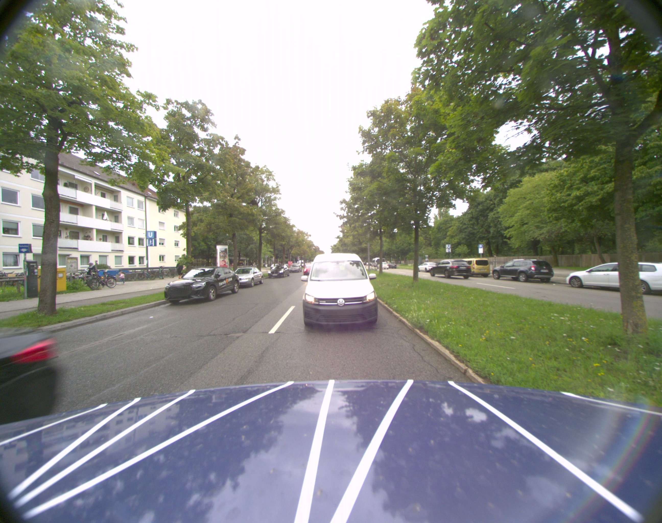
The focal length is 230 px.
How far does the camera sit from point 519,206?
34.3 m

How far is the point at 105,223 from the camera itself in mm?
30389

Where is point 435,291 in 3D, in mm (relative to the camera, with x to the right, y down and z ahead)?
(4610, 1213, 10381)

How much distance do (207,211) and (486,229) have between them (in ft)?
193

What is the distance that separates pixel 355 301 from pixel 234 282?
10.2 meters

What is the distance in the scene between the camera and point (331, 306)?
16.1ft

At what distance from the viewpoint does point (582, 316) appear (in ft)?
18.4

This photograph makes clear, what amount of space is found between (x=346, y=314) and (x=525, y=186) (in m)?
3.74

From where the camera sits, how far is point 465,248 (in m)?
54.5

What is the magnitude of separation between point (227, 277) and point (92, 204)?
30405mm

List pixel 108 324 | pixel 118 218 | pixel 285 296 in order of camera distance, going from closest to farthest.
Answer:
pixel 108 324
pixel 285 296
pixel 118 218

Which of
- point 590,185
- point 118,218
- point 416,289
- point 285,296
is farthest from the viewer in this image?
point 118,218

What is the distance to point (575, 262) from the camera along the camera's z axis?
3258 cm

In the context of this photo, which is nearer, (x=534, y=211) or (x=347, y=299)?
(x=347, y=299)

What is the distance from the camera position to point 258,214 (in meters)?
20.8

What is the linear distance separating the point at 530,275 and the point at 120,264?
46.9 m

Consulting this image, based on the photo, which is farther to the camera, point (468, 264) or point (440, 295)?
point (468, 264)

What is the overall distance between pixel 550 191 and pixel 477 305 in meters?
18.9

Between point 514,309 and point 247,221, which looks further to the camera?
point 247,221

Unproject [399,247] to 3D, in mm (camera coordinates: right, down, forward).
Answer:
(20651, -5201, 71269)

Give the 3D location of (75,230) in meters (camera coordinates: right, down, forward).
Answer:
(-31.01, -4.00, 28.07)

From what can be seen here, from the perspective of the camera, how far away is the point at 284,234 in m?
33.0

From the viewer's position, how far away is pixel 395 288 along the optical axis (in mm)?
11448
